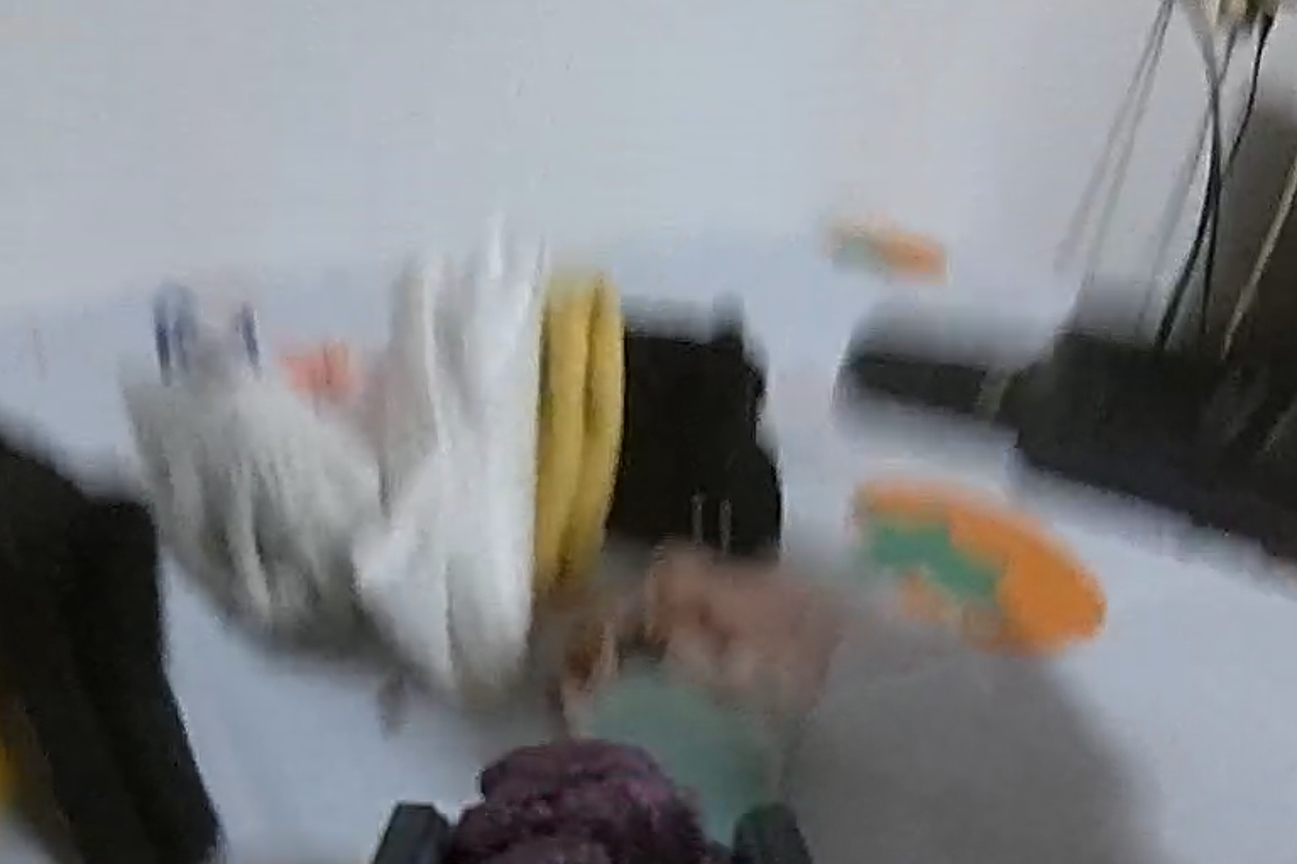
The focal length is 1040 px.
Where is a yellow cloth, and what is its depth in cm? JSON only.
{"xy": [580, 420], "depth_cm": 23.6}
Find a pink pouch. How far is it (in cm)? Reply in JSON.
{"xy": [733, 614], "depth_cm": 19.9}
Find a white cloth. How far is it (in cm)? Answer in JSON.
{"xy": [454, 470], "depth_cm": 20.8}
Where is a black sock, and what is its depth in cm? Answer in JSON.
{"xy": [65, 639], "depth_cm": 13.6}
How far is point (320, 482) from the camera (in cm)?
21.7
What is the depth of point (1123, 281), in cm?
75.6
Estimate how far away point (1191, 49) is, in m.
0.633
